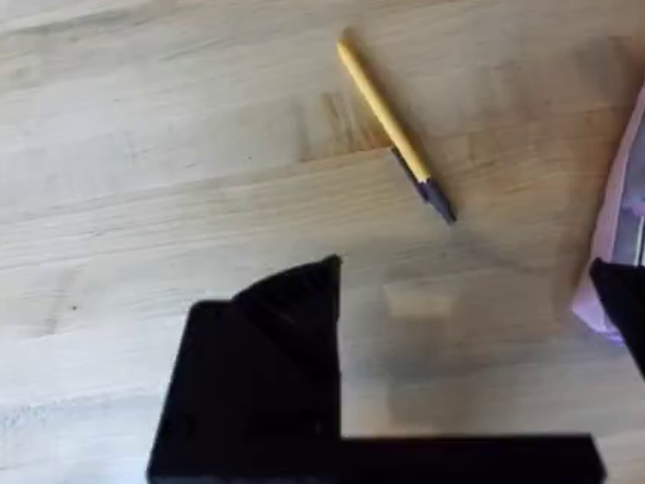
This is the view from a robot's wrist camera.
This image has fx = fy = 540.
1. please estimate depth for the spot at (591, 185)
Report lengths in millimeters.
348 mm
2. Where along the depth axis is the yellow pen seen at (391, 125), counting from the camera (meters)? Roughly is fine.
0.36 m
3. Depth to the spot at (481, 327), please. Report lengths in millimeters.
351 mm
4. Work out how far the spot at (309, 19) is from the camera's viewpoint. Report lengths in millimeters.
387 mm
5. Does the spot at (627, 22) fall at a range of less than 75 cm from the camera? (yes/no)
yes
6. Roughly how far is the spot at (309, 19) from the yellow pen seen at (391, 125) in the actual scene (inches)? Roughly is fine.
4 in
